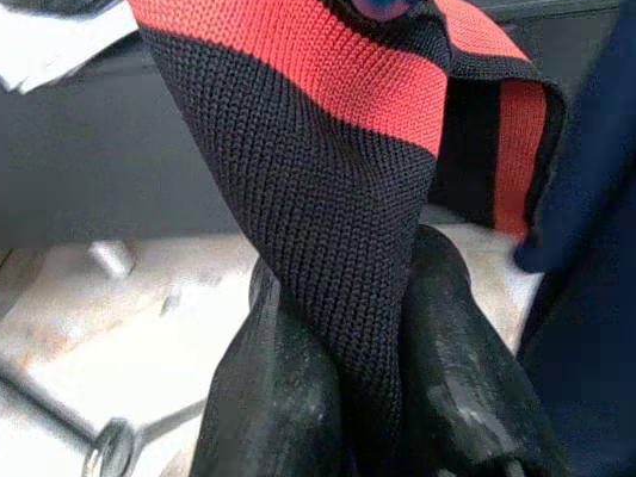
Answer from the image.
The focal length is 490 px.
Tell me the distance between the camera and the point at [364, 31]. Answer in millimetres. Roughly is fine. Answer in JSON.
Answer:
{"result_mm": 62}
What distance is the point at [173, 266] from the camera at? Answer in millimetres. Roughly is fine. Answer in JSON.
Answer:
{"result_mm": 1088}
What is the distance between the camera and the point at [433, 122]? Answer in millimetres. Roughly is fine. Answer in JSON.
Answer:
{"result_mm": 70}
Compute the depth of the point at [282, 270] in camera coordinates. Answer in millimetres. Roughly is fine. Answer in JSON.
Answer:
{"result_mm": 60}
Depth to the point at [383, 328], please. Answer in millimetres. Roughly is fine. Answer in JSON.
Answer:
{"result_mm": 60}
If I drew a straight line from the point at [282, 270] to the point at [364, 31], how long would it be? Answer in millimetres. Roughly is fine. Answer in JSON.
Answer:
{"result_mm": 33}
Estimate the camera's range to the point at [538, 109]. Answer in millimetres. Roughly is fine. Answer in JSON.
Answer:
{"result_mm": 106}
How far away from the viewer does the point at [94, 366] sit? Answer in millimetres. Roughly is fine. Answer in JSON.
Answer:
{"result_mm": 938}
